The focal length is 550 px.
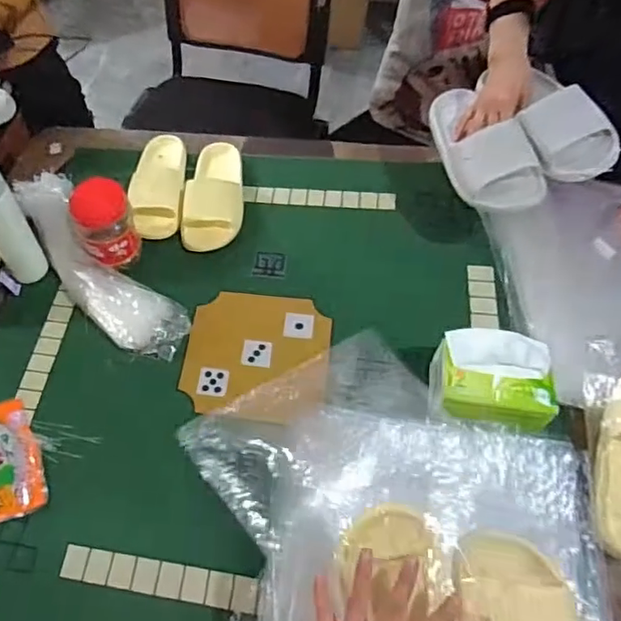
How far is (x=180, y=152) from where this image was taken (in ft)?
3.299

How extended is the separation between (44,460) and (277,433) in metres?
0.318

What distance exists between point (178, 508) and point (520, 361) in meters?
0.465

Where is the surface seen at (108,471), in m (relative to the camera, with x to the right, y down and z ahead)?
(-0.271, 0.216, 0.696)

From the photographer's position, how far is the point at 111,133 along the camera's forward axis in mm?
1050

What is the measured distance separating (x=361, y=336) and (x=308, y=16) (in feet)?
3.213

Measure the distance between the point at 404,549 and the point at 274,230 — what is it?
1.810 ft

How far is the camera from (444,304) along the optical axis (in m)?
0.866

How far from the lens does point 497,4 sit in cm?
86.8

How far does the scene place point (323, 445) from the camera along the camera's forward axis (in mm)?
707

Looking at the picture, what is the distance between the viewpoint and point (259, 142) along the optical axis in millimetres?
1050

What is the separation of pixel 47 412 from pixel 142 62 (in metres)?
1.679

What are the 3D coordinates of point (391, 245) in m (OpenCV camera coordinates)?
(0.121, -0.101, 0.923)

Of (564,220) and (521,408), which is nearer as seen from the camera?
(521,408)

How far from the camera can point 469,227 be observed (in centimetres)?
93.7

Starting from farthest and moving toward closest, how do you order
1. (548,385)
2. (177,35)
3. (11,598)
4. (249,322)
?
(177,35)
(249,322)
(548,385)
(11,598)

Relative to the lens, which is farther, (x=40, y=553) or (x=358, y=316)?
(x=358, y=316)

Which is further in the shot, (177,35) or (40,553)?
(177,35)

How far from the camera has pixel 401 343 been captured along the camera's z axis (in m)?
0.831

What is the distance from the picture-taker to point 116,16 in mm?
2242

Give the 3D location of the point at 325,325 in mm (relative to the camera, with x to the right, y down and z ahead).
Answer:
(16, 23, 850)

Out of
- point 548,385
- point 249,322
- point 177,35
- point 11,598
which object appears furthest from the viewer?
point 177,35

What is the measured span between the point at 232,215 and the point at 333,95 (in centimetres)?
109.4
